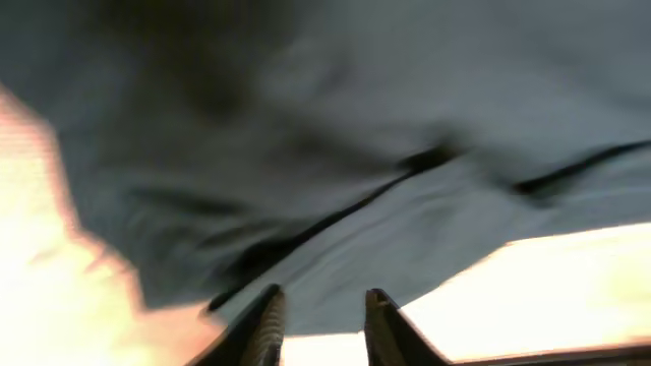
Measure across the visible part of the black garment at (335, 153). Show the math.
True size ≈ 28.5 cm
Edge pixels: (61, 153), (595, 153)
Apparent size = 595 − 61 = 534 px
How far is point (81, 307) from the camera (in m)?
0.223
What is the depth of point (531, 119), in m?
0.172
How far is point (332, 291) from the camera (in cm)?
24.3
